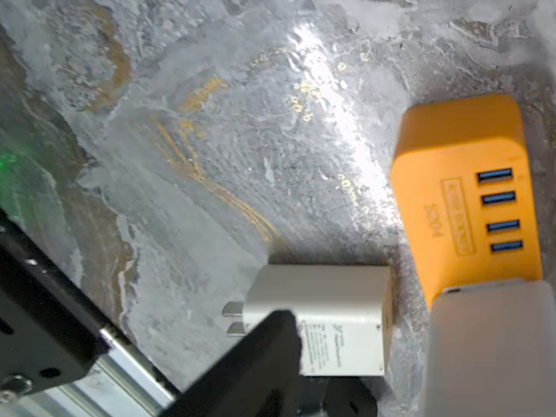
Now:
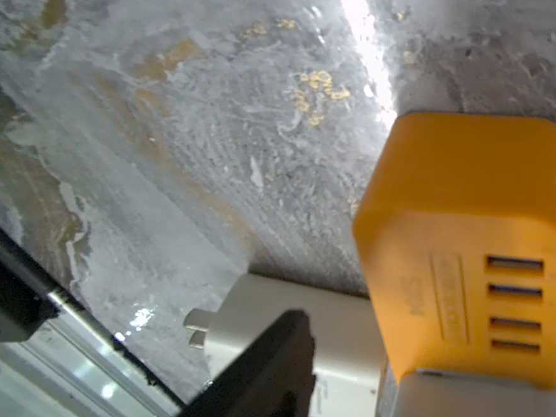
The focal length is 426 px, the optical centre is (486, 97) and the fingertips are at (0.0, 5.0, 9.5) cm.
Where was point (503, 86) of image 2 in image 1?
[428, 64]
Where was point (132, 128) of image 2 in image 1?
[175, 154]
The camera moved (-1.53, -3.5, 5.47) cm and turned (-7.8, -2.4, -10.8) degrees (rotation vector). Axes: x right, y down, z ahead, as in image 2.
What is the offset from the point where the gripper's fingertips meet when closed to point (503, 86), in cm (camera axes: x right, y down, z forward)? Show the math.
In image 1: (428, 64)
Lens distortion: small
With the camera's turn undone = (428, 64) rotated by (7.8, 2.4, 10.8) degrees = (458, -4)
Shift in y = -4 − 86 = -90 px
Pixels from centre = -4 − 97 = -101 px
Depth = (focal length × move down − pixels from centre × move ahead) ÷ shift = (426 × (-3.5) − (-101) × 5.47) ÷ (-90) = (-1491 − (-552.47)) ÷ (-90) = -938.53 ÷ (-90) = 10.4 cm
Right of the camera = (x − centre x) × depth ÷ focal length = (503 − 486) × 10.4 ÷ 426 = 0.4 cm
Down from the camera = (y − centre y) × depth ÷ focal length = (86 − 97) × 10.4 ÷ 426 = -0.3 cm
From the fingertips = (right, down, depth) − fingertips = (0.4, -0.3, 10.4) − (0.0, 5.0, 9.5) = (0.4, -5.3, 0.9) cm
Between the fingers? no
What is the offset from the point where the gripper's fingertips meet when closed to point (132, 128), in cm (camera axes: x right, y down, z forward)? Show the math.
In image 1: (175, 154)
Lens distortion: small
With the camera's turn undone = (175, 154) rotated by (7.8, 2.4, 10.8) degrees = (202, 39)
Shift in y = 39 − 128 = -89 px
Pixels from centre = 39 − 97 = -58 px
Depth = (focal length × move down − pixels from centre × move ahead) ÷ shift = (426 × (-3.5) − (-58) × 5.47) ÷ (-89) = (-1491 − (-317.26)) ÷ (-89) = -1173.74 ÷ (-89) = 13.2 cm
Right of the camera = (x − centre x) × depth ÷ focal length = (132 − 486) × 13.2 ÷ 426 = -11.0 cm
Down from the camera = (y − centre y) × depth ÷ focal length = (128 − 97) × 13.2 ÷ 426 = 1.0 cm
From the fingertips = (right, down, depth) − fingertips = (-11.0, 1.0, 13.2) − (0.0, 5.0, 9.5) = (-11.0, -4.0, 3.7) cm
Between the fingers? no
